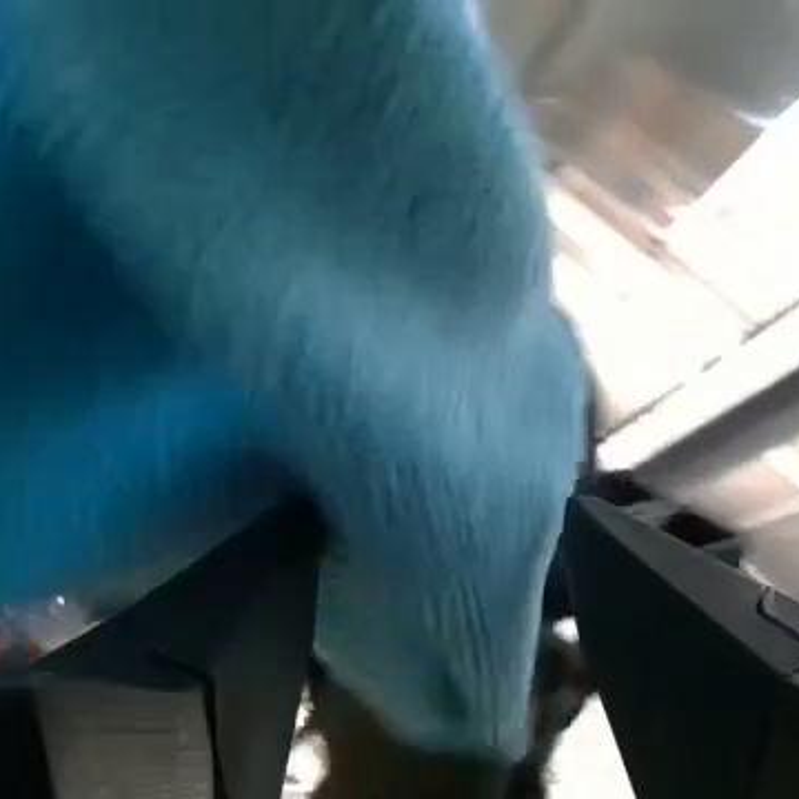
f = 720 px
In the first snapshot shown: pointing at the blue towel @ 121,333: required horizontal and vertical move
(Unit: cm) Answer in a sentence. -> I'd say 4.4 centimeters left and 3.3 centimeters up.
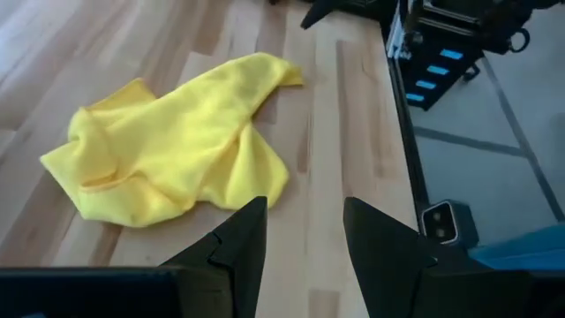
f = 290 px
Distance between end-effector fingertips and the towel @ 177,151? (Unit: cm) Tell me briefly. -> About 22.5 centimeters straight-line.
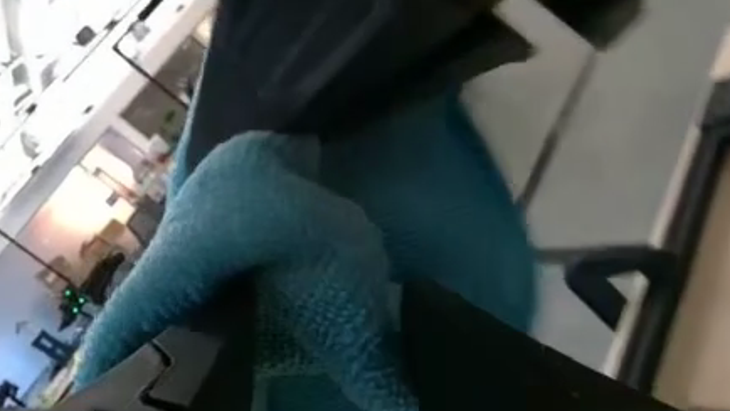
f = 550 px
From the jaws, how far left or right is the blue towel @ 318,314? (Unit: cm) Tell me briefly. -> For the blue towel @ 318,314: 0.5 centimeters left.
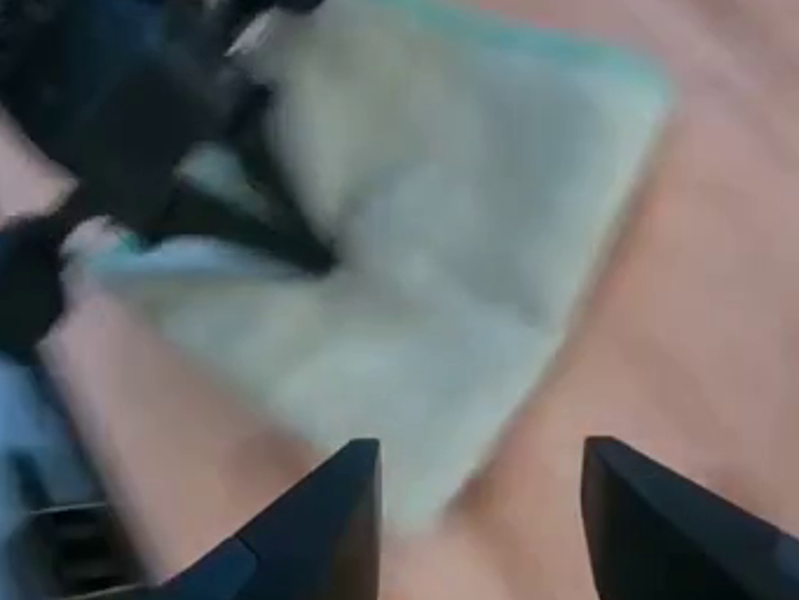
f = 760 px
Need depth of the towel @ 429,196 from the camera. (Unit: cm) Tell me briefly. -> Somewhere near 30.3 centimeters.
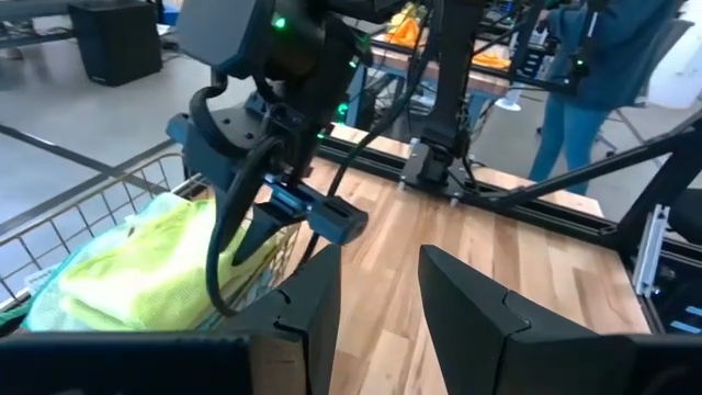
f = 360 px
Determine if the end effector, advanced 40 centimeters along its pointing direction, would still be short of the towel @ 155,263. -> nope
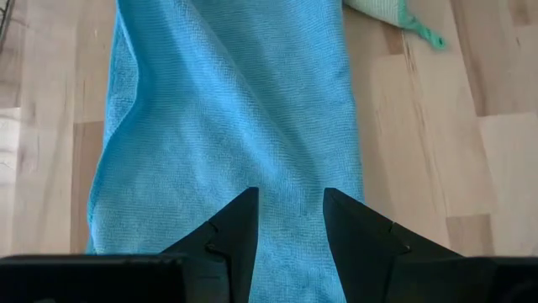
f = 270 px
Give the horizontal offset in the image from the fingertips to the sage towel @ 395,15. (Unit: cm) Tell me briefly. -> Roughly 8.5 centimeters right for the sage towel @ 395,15.
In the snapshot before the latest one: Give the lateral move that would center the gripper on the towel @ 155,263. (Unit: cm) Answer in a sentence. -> It comes to 18.5 centimeters left.
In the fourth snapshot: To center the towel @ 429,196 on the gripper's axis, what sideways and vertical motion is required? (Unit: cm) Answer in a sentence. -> That's 0.6 centimeters left and 0.3 centimeters up.
